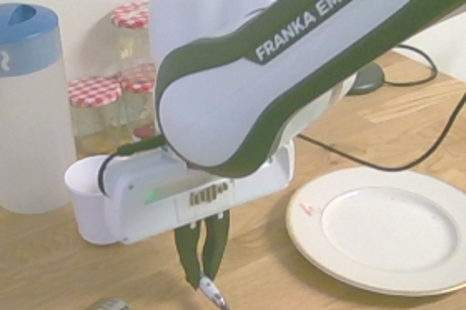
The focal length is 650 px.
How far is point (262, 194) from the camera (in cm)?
67.2
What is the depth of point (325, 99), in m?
0.48
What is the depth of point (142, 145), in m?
0.58
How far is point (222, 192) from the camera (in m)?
0.64
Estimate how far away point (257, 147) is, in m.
0.43
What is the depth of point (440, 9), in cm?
34.1
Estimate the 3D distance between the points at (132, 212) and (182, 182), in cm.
5.5
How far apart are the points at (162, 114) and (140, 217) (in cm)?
17.2
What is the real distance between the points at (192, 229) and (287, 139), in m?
0.22
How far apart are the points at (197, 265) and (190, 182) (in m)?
0.11
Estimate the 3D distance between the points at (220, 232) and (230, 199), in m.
0.04
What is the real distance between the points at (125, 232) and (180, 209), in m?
0.06
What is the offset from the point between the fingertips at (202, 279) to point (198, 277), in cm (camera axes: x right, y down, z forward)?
-0.4, -0.4, -2.1
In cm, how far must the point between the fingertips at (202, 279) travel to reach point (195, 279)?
2.3
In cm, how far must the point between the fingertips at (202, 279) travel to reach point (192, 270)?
3.3
